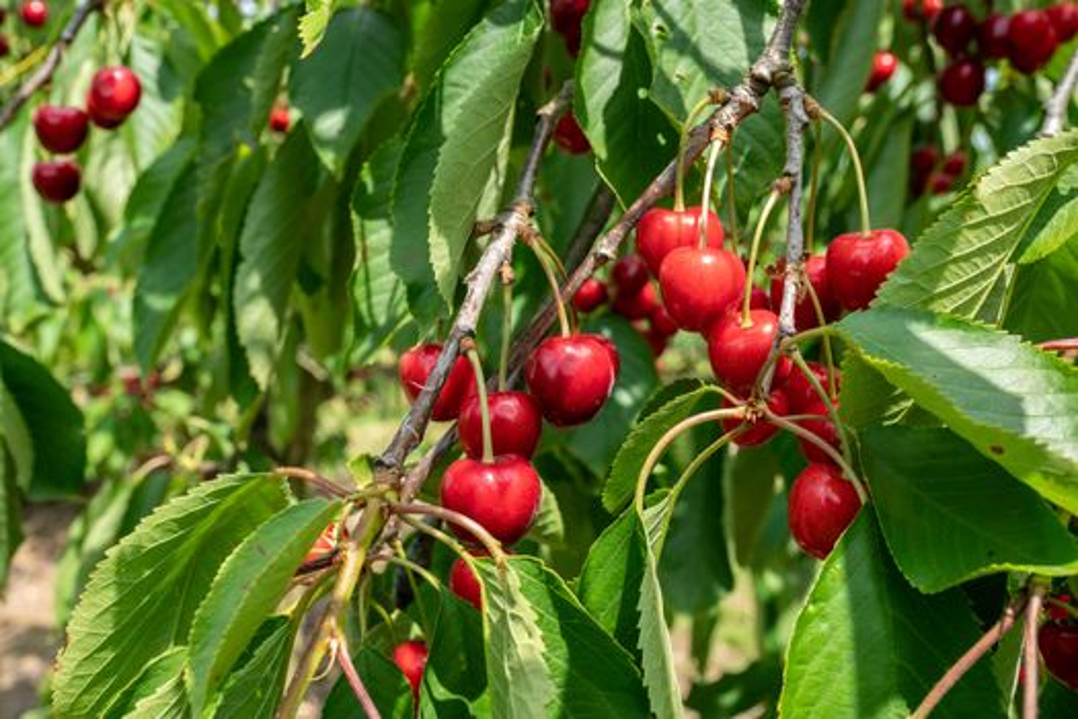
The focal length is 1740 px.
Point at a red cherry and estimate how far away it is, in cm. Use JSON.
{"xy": [493, 496], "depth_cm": 40.0}
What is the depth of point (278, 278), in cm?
56.6
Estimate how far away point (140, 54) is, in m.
0.766
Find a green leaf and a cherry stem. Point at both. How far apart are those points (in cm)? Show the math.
Green leaf: pixel (348, 81), depth ≈ 54.0 cm
Cherry stem: pixel (754, 253), depth ≈ 42.0 cm
Gap across the image ≈ 12.7 cm
Depth gap = 54.0 - 42.0 = 12.0 cm
Distance = √(gap across the image² + depth gap²) = √(12.7² + 12.0²) = 17.5 cm
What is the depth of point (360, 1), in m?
0.574
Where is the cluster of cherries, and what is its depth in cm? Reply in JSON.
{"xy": [77, 126], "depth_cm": 73.7}
